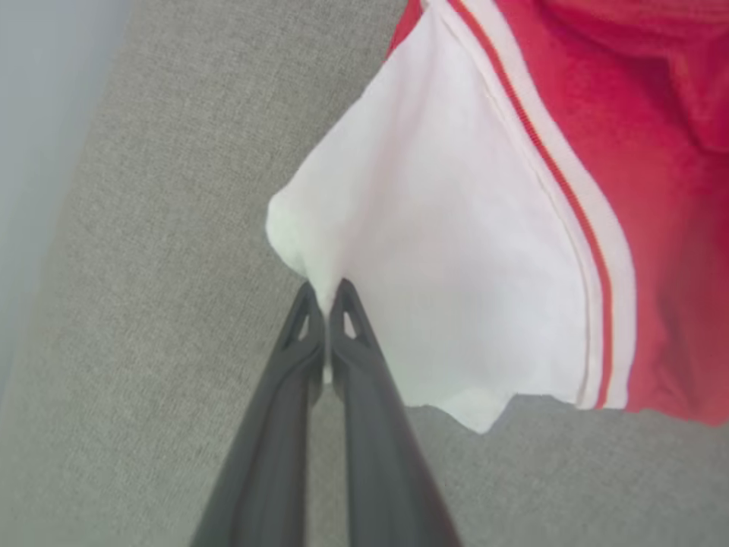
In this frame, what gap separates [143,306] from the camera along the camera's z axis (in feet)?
0.585

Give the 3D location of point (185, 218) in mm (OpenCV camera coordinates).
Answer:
(-86, -27, 173)

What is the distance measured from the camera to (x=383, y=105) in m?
0.126

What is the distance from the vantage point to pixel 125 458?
183 millimetres

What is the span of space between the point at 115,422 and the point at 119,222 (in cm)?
10.3

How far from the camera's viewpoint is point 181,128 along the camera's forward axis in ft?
0.571

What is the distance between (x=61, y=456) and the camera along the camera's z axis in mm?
192

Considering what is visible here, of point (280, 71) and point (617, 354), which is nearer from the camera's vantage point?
point (617, 354)

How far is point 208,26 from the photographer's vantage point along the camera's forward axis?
17.1 cm

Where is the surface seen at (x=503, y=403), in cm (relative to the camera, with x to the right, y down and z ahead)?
(5.4, 5.1, 14.8)

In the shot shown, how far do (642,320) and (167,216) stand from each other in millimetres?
202

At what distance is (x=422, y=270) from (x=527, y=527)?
11.8 cm

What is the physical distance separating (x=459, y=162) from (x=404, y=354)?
0.235 feet

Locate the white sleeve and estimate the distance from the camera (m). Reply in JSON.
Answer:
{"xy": [446, 243], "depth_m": 0.135}

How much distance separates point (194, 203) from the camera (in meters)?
0.172

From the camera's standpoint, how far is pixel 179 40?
0.574 ft

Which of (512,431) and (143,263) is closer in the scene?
(512,431)

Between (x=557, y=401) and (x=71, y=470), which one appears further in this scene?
(x=71, y=470)
